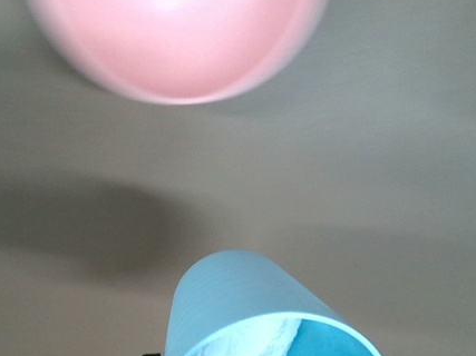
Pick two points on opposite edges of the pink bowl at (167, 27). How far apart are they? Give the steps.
Physical size ≈ 15.9 cm
Opposite edges: (41, 26), (313, 26)
Apparent size = 313 - 41 = 272 px
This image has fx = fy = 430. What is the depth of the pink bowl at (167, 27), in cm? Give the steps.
Distance from the camera = focal length × physical size / apparent size = 430 × 15.9 / 272 = 25.1 cm
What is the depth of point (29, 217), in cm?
28.5
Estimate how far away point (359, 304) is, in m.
0.32
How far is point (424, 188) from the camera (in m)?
0.29
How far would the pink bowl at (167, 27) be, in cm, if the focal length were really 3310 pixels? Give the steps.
Distance from the camera = focal length × physical size / apparent size = 3310 × 15.9 / 272 = 193.5 cm
